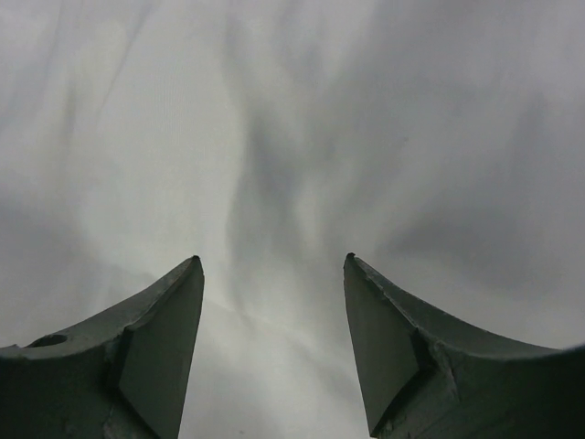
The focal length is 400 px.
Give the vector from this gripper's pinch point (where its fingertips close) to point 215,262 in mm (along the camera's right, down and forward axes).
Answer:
(-32, 4, 51)

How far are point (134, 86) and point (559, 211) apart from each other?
197 millimetres

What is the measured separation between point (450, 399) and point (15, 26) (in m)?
0.283

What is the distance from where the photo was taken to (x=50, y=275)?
0.811 feet

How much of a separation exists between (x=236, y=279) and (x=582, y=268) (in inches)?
5.64

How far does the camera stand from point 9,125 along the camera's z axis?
23.8 cm

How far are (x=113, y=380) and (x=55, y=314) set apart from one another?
0.739 feet

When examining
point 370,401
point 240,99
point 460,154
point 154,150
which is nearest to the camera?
point 370,401

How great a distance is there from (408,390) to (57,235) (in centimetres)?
23.3

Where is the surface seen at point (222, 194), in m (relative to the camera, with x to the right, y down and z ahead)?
(-0.034, -0.012, 0.192)

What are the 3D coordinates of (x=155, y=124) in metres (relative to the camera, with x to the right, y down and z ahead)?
(-0.070, -0.048, 0.199)

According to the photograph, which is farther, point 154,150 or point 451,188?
point 154,150

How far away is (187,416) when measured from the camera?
225 millimetres

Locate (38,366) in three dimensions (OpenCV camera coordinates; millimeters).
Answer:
(-31, 18, 47)

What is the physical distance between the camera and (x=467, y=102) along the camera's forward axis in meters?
0.149

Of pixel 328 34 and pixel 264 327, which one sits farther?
pixel 264 327

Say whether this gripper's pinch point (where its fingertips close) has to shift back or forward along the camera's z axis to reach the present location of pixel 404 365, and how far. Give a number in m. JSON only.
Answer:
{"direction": "back", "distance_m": 0.067}

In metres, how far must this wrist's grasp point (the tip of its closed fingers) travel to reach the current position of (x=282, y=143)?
0.058

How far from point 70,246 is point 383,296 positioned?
20.8cm

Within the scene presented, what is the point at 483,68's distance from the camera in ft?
0.478

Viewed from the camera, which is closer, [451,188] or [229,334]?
[451,188]

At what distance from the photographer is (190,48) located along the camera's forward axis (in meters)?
0.185

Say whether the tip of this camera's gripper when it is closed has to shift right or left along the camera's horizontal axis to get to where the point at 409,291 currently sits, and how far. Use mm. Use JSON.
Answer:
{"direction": "right", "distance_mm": 57}

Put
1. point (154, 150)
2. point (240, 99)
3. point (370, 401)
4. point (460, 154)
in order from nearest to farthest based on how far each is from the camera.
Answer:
1. point (370, 401)
2. point (460, 154)
3. point (240, 99)
4. point (154, 150)

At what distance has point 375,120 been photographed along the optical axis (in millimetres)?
162

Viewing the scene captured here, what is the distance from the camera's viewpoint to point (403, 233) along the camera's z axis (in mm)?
165

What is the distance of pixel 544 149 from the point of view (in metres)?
0.143
